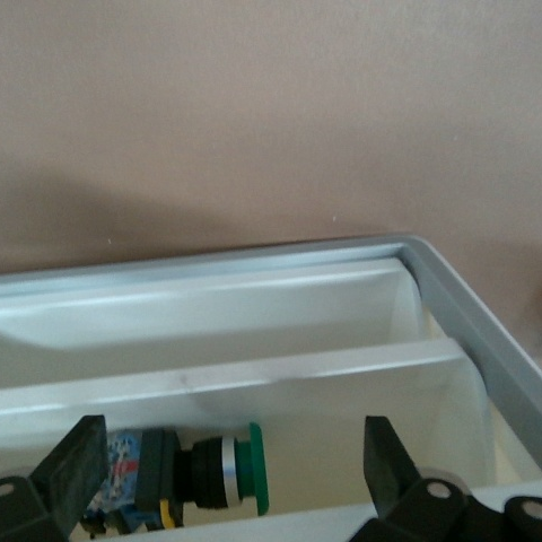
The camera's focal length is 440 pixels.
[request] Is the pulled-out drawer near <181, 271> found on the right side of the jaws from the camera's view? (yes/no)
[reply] No.
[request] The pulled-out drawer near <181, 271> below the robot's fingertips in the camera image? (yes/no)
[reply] No.
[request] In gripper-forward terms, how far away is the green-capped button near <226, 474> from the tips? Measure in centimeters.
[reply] About 1.3 centimeters.
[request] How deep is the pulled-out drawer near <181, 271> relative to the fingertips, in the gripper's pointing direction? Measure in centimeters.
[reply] About 7.5 centimeters.
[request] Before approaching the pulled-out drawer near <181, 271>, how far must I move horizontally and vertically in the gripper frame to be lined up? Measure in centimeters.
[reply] Left: 3.4 centimeters, up: 5.8 centimeters.
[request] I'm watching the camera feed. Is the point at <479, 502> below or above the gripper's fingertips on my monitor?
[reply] Below.
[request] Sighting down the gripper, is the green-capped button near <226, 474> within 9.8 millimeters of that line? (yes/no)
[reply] No.
